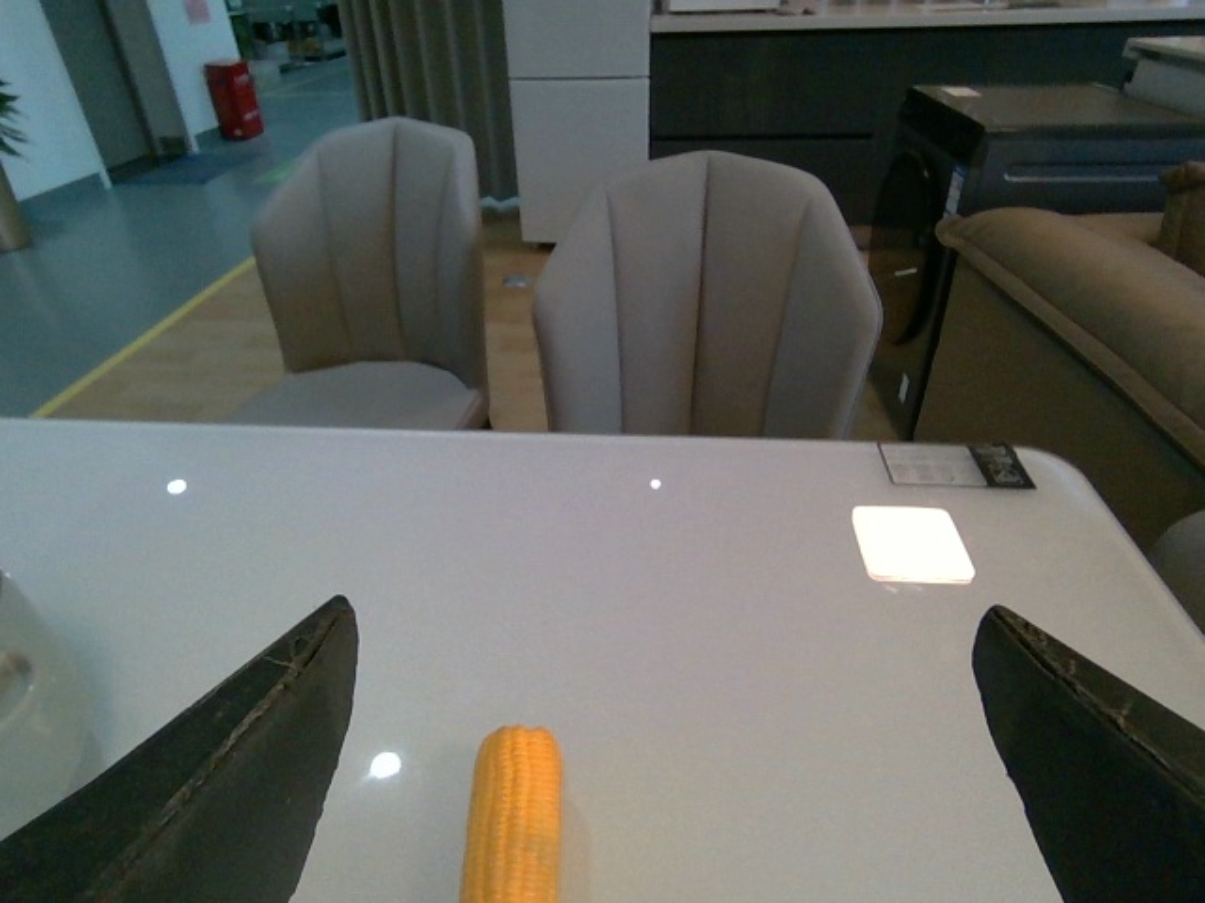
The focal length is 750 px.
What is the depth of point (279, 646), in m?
0.087
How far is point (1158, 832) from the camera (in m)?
0.071
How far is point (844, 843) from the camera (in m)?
0.434
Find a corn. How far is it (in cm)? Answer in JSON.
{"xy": [513, 851], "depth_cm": 36.8}
